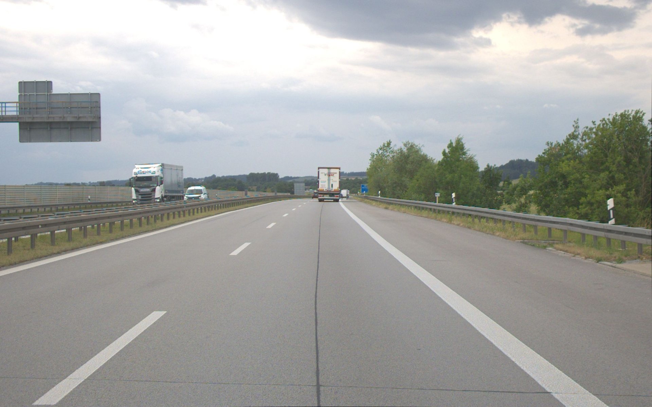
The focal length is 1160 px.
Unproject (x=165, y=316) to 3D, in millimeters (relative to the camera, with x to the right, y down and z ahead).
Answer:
(-1813, 1341, 13325)

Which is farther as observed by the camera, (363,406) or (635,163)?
(635,163)

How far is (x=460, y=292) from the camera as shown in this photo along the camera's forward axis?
1679 cm

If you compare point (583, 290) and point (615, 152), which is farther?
point (615, 152)

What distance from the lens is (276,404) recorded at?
317 inches

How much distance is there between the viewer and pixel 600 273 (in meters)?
20.8

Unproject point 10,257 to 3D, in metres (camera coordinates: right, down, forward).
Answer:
(-6.14, 1.14, 22.77)

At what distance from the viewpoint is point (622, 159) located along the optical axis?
41.7 m

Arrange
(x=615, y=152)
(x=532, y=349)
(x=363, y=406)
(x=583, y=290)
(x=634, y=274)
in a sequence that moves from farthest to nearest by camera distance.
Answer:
1. (x=615, y=152)
2. (x=634, y=274)
3. (x=583, y=290)
4. (x=532, y=349)
5. (x=363, y=406)

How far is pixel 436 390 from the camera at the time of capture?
28.6ft

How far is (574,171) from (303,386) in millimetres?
35531

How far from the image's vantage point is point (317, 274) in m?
19.6

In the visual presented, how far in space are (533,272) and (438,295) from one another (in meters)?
5.24

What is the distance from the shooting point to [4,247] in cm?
2647

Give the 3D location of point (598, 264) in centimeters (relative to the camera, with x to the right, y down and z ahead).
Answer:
(546, 129, 2315)

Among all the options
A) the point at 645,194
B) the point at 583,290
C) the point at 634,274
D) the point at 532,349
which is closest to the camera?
the point at 532,349

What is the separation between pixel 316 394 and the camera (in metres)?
8.34

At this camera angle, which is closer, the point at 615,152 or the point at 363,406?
the point at 363,406

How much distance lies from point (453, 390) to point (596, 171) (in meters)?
34.6

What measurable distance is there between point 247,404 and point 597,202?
3565 centimetres

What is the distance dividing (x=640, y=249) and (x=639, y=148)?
17.7 m

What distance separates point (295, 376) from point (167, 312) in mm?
4775

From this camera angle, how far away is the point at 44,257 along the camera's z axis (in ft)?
77.8
